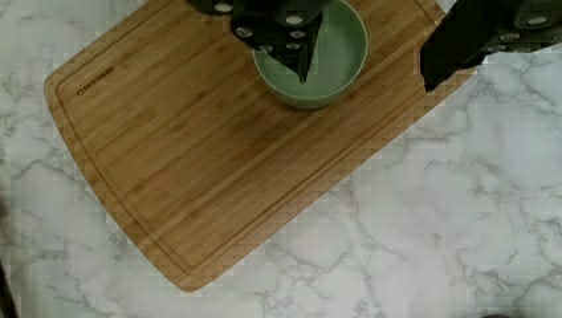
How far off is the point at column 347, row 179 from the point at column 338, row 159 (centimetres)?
About 2.5 cm
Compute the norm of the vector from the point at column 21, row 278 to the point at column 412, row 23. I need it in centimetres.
About 51.5 cm
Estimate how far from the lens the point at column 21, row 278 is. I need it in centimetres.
About 44.5 cm
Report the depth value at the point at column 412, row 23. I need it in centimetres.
About 46.1 cm
